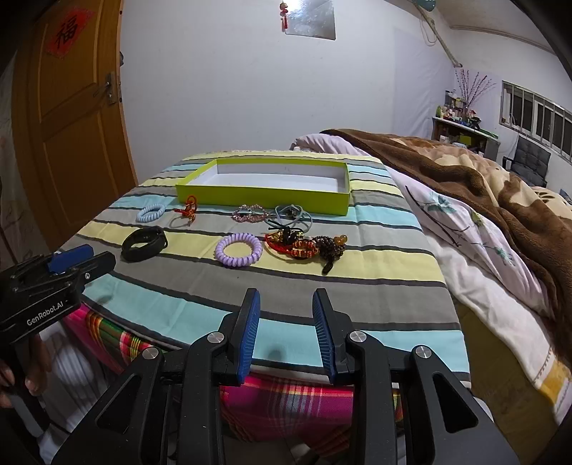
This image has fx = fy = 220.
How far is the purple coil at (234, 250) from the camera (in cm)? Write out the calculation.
True size: about 5.1 cm
Edges: (215, 253), (261, 247)
Size in the image = sqrt((261 - 215)^2 + (253 - 247)^2) = 46 px
Depth = focal length * true size / size in the image = 220 * 5.1 / 46 = 24.4 cm
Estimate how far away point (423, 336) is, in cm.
14.2
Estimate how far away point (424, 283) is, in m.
0.19
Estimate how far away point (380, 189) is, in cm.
36.1
